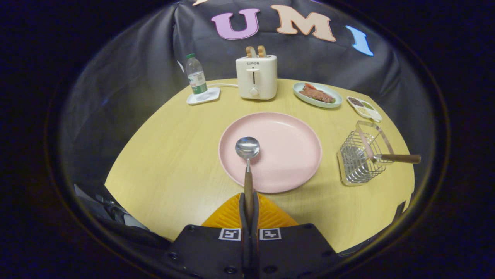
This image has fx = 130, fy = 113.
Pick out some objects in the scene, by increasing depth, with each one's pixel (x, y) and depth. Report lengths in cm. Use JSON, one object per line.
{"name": "pink plate", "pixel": [290, 154], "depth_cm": 25.0}
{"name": "white toaster", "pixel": [257, 76], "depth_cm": 33.7}
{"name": "green plastic bottle", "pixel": [193, 69], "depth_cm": 35.4}
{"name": "red meat", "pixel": [308, 90], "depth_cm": 40.5}
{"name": "light green plate", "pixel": [297, 87], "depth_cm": 46.0}

